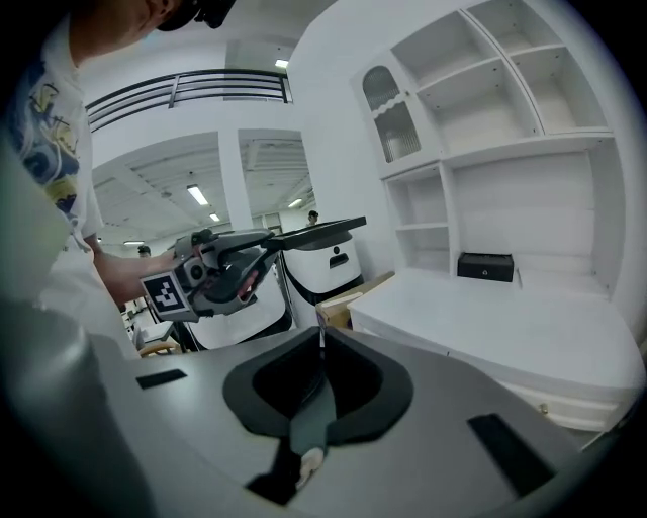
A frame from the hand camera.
Q: What's the camera depth reading for the surface at (x=189, y=218)? Tell me briefly.
A: Around 11.4ft.
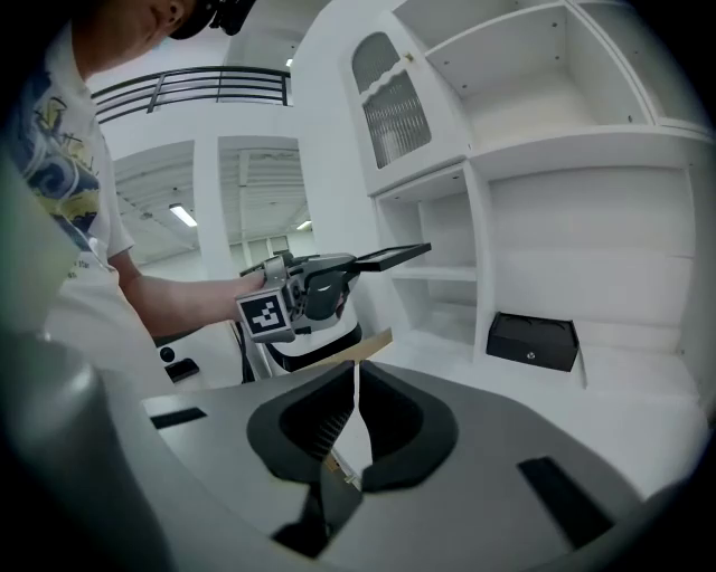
Q: What's the camera depth reading for the surface at (x=450, y=260)? Tell me briefly.
A: Around 1.9ft.
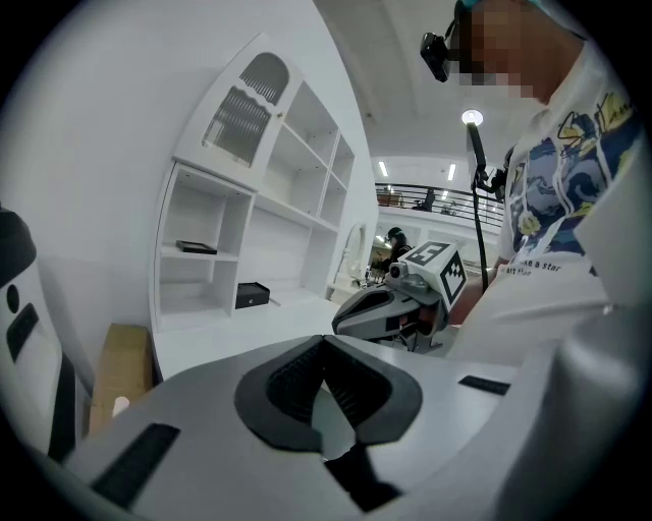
Q: What's the camera depth reading for the surface at (x=217, y=224)? Tell me briefly.
A: Around 2.0ft.
